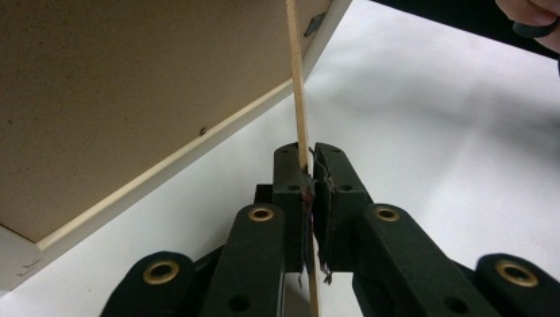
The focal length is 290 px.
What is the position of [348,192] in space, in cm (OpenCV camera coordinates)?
(1.8, 0.9, 7.8)

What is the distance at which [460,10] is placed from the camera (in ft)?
1.424

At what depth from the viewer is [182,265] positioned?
5.9cm

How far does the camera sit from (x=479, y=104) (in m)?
0.289

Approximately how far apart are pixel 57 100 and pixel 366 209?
0.366 ft

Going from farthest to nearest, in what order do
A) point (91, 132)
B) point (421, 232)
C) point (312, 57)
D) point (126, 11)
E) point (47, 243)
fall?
point (312, 57), point (47, 243), point (91, 132), point (126, 11), point (421, 232)

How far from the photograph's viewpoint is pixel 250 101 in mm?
227

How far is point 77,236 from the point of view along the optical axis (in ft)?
0.531

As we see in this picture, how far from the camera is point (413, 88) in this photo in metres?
0.298

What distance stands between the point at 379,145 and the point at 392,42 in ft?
0.612

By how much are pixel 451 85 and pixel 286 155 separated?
0.918 feet

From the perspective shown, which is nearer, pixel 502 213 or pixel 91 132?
pixel 91 132

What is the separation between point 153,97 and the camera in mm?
141

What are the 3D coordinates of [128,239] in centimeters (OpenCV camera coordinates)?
(-8.9, 4.8, 17.1)

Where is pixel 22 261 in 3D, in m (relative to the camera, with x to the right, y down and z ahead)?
(-0.125, 0.050, 0.141)

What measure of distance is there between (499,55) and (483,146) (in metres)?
0.188

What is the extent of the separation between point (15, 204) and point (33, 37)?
73 millimetres

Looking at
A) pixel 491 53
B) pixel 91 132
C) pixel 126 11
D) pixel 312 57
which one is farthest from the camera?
pixel 491 53

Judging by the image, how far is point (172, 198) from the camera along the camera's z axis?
191 millimetres

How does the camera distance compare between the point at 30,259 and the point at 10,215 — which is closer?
the point at 10,215

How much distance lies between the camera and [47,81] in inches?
3.85

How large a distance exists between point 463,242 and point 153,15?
0.698ft

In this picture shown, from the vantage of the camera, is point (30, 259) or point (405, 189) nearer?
point (30, 259)
